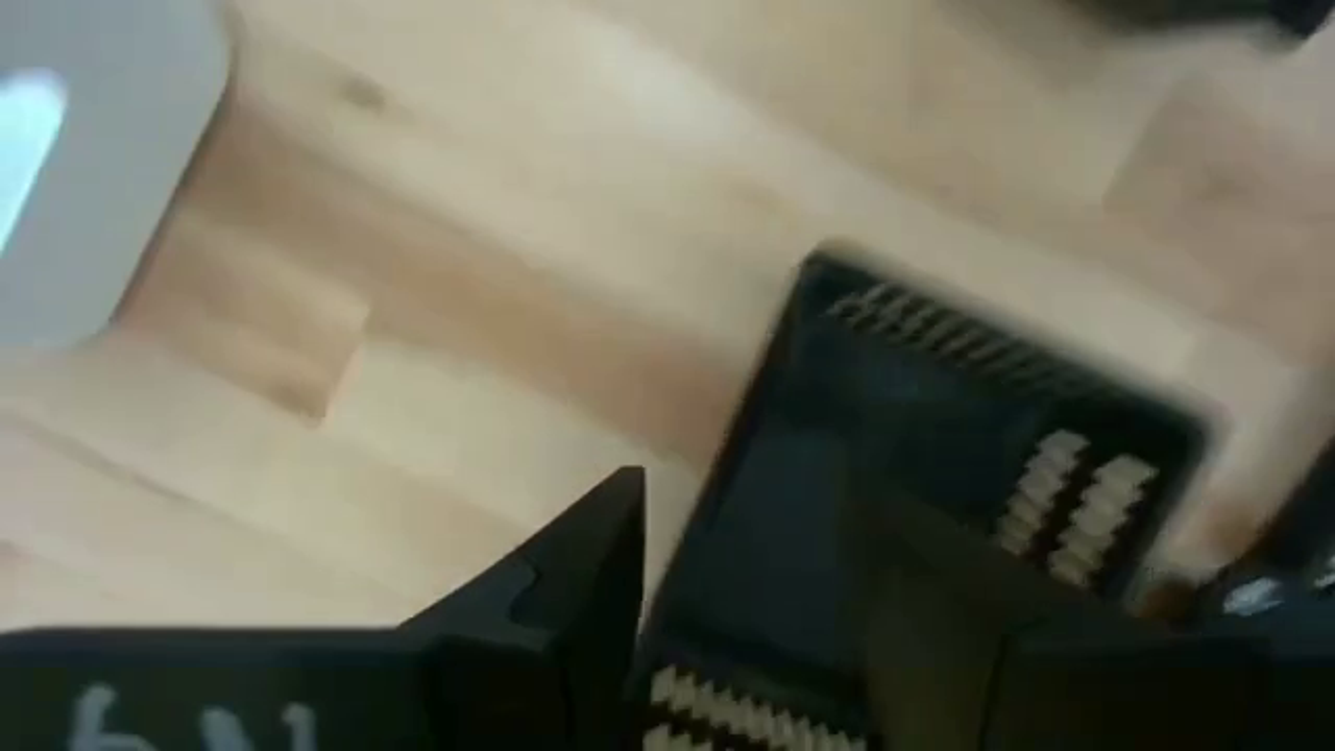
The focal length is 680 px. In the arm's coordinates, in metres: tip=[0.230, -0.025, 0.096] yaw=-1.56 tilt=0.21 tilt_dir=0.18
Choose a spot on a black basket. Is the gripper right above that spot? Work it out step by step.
Black basket: at (902, 389)
Going straight down, the gripper lands at: (711, 382)
Error right in the image ≈ 0.061 m
Error up in the image ≈ -0.001 m
Image right, in the arm's axes = (cos(yaw), sin(yaw)) = (cos(-1.56), sin(-1.56)) = (0.011, -1.000)
Image up, in the arm's axes = (-sin(yaw), cos(yaw)) = (1.000, 0.011)
Move = error right × image right + error up × image up = 0.061 × (0.011, -1.000) + (-0.001) × (1.000, 0.011) = (0.000, -0.061) m
Goal = tip + move = (0.230, -0.025) + (0.000, -0.061) = (0.230, -0.086) m
Distance to move = √(0.000² + (-0.061)²) = 0.061 m
Lined up (within 0.02 m)? 0.061 ≥ 0.02, so no
